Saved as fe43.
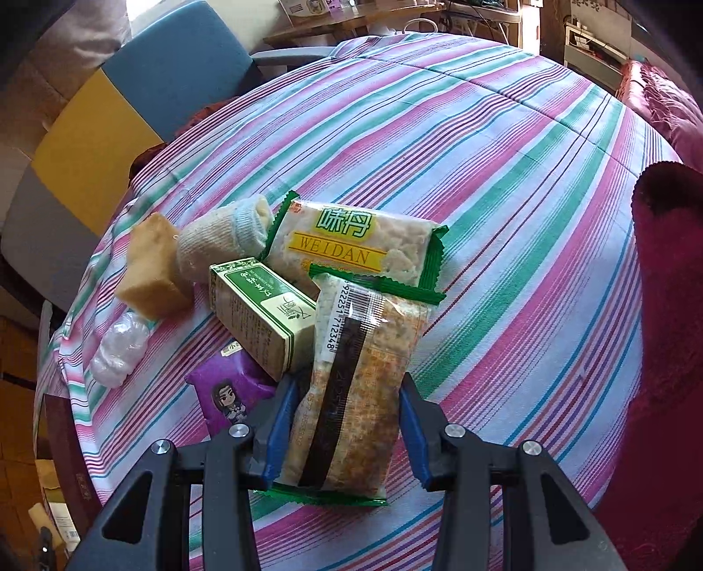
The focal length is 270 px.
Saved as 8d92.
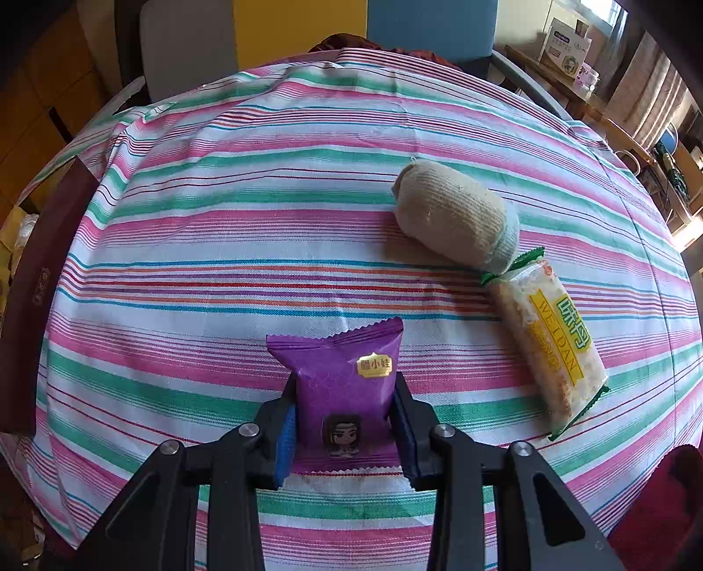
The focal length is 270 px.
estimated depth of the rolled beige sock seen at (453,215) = 12.1 centimetres
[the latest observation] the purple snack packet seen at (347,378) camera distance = 9.5 centimetres
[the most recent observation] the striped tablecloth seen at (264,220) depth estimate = 16.0 centimetres
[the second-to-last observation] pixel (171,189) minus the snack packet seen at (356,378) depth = 18.4 centimetres
